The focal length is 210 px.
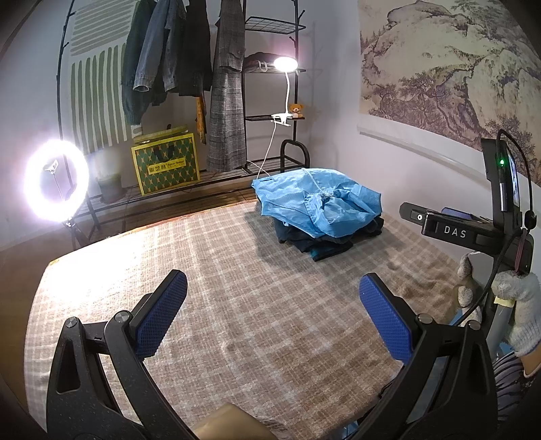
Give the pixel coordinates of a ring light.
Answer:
[55,181]

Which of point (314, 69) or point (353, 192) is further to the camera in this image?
point (314, 69)

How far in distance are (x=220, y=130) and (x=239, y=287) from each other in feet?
2.349

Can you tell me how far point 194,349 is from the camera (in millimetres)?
285

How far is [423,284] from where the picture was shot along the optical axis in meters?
0.394

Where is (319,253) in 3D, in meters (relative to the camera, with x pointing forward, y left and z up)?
(0.484, -0.114, -0.091)

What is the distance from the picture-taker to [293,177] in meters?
0.662

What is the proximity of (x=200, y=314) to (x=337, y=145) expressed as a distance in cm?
146.7

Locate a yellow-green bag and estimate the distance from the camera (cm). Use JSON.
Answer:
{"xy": [166, 166], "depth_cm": 95.4}

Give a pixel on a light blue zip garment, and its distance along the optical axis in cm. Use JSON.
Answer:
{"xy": [317, 203], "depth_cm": 54.1}

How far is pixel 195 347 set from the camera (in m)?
0.287

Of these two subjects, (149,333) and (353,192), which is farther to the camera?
(353,192)

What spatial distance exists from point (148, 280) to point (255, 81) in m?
1.453

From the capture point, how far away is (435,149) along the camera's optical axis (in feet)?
2.540

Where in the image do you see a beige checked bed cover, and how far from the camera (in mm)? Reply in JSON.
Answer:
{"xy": [236, 270], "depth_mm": 452}

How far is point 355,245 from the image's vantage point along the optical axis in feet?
1.748

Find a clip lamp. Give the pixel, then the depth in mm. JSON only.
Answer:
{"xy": [286, 64], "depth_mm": 794}

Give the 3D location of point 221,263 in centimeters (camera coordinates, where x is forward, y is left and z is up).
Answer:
(46.3, 11.4, -11.1)

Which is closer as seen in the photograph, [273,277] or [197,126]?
[273,277]

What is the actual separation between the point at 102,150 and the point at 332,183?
1.118 m

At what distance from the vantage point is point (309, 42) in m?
1.227

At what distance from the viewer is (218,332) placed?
0.320 m
